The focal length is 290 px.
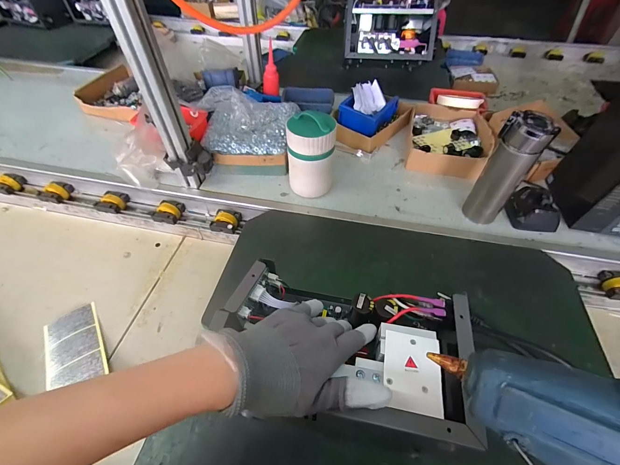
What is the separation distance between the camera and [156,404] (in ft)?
0.617

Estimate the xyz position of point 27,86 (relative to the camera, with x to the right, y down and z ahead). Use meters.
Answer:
(-1.079, -0.558, 1.118)

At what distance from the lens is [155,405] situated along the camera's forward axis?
187mm

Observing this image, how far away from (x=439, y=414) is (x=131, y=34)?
602mm

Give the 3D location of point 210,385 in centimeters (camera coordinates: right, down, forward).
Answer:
(-6.7, 10.4, 19.8)

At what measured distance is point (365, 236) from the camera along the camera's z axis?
22.13 inches

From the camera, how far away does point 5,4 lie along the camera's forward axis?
140.8 centimetres

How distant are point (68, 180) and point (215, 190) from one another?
0.380 metres

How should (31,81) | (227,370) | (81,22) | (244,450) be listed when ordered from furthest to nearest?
(81,22) > (31,81) > (244,450) > (227,370)

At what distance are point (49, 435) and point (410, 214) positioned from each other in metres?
0.592

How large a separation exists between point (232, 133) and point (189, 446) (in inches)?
22.97

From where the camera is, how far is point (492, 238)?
0.568 metres

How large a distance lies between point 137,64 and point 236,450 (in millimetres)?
566

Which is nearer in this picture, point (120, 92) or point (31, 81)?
point (120, 92)

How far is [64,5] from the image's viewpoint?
1.409 metres

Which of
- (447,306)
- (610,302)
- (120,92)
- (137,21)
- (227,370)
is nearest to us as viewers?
(227,370)

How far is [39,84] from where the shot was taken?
3.723 ft

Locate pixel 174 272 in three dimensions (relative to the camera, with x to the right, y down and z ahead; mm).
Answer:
(-285, 85, 616)

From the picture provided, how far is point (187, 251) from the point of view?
648 millimetres

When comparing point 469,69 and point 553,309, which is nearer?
point 553,309

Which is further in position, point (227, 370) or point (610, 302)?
point (610, 302)

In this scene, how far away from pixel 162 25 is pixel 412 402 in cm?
199.2

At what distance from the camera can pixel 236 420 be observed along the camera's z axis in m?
0.367
